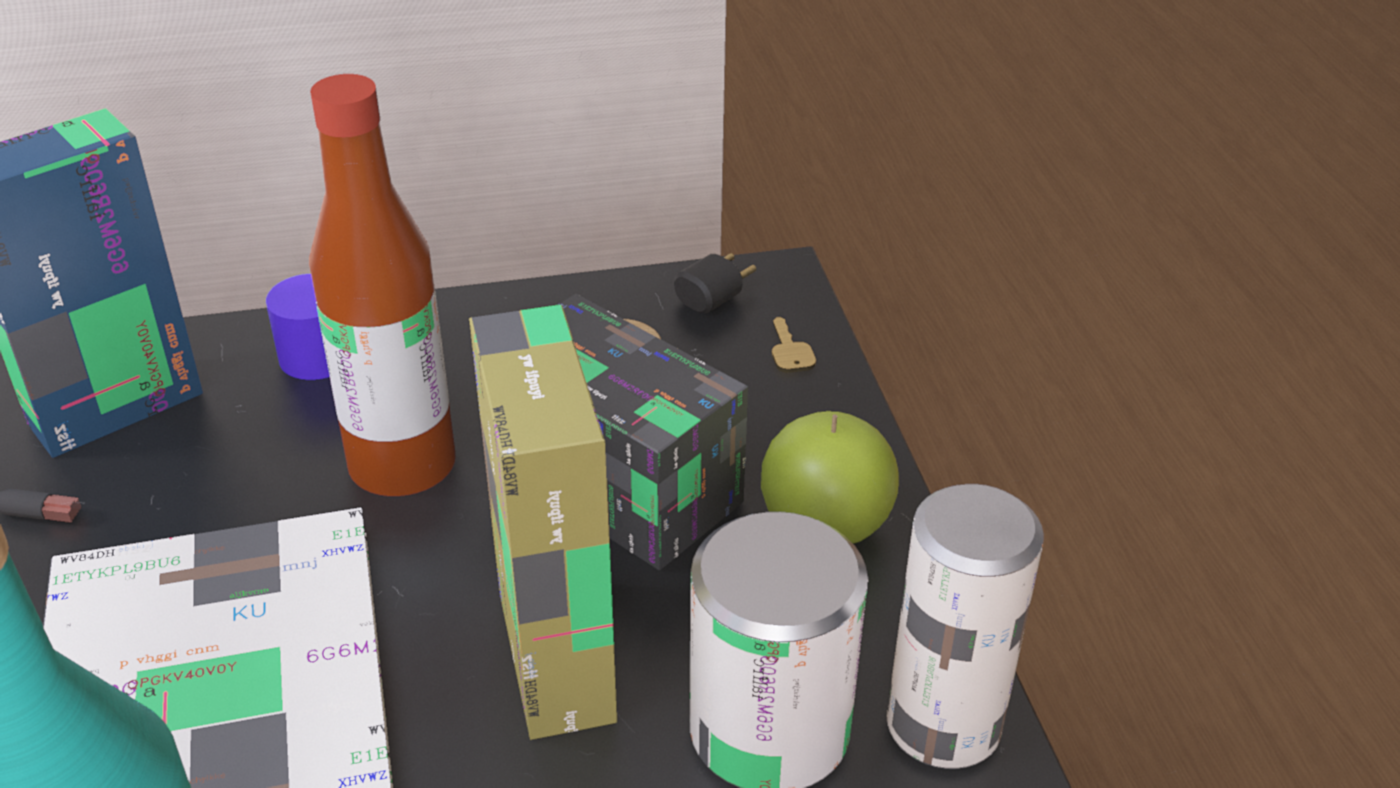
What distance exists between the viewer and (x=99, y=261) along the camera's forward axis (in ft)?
2.61

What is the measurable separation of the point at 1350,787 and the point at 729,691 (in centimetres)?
129.7

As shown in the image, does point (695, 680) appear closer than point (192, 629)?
Yes

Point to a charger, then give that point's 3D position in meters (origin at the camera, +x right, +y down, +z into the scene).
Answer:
(710, 282), at (0.007, -0.070, 0.935)

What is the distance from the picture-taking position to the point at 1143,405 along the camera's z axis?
218.0 cm

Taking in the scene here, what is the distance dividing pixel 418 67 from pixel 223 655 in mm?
639

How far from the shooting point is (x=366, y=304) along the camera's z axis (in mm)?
736

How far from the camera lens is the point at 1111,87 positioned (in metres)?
2.93

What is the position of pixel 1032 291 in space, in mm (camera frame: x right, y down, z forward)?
(532, -164, 2398)

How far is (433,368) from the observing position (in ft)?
2.57

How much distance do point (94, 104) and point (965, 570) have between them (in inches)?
34.33

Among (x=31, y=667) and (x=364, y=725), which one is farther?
(x=364, y=725)

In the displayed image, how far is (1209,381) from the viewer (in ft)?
7.30

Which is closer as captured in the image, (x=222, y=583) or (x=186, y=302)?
(x=222, y=583)

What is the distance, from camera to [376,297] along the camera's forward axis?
73.5cm

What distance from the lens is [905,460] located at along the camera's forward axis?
2.771 feet

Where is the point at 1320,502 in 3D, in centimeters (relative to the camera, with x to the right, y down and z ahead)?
(83.9, 14.7, 202.5)

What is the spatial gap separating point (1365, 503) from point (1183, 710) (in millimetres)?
485
